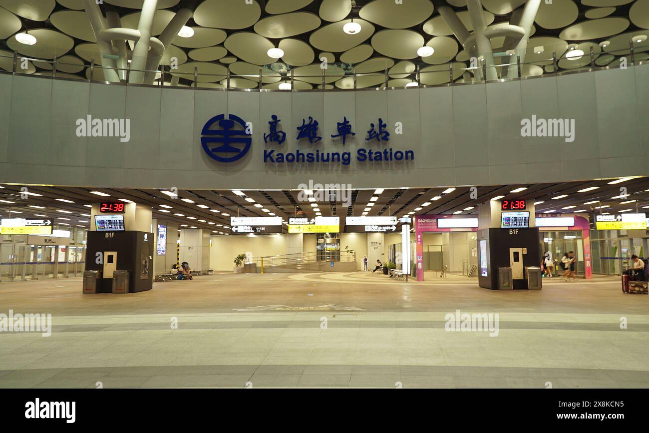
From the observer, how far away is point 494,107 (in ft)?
43.8

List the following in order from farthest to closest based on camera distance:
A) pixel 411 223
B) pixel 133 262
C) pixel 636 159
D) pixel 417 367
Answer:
1. pixel 411 223
2. pixel 133 262
3. pixel 636 159
4. pixel 417 367

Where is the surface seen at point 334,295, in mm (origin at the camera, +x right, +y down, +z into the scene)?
(391, 3030, 14562)

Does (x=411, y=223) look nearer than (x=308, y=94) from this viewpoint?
No

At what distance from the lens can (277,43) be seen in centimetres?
2033

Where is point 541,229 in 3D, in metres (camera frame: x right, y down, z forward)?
(13.07, 0.78, 22.98)

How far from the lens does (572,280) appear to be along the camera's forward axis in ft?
69.5

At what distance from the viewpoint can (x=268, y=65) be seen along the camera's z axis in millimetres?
15500

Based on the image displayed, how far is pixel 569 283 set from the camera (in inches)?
757

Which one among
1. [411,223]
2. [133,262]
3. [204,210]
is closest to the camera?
[133,262]

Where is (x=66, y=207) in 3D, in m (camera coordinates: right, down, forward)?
(-13.27, -0.49, 19.59)

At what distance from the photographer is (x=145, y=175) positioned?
1340 cm

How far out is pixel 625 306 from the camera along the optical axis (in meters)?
10.8

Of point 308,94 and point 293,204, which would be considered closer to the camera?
point 308,94

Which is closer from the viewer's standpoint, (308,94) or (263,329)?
(263,329)

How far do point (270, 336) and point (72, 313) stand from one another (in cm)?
668

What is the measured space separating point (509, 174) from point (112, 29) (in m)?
15.3

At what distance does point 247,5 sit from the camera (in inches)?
637

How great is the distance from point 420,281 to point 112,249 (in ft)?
51.5

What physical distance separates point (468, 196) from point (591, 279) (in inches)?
457

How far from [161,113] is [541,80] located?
13.4 metres

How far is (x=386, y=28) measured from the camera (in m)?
18.6

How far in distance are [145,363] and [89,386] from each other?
1.04 metres
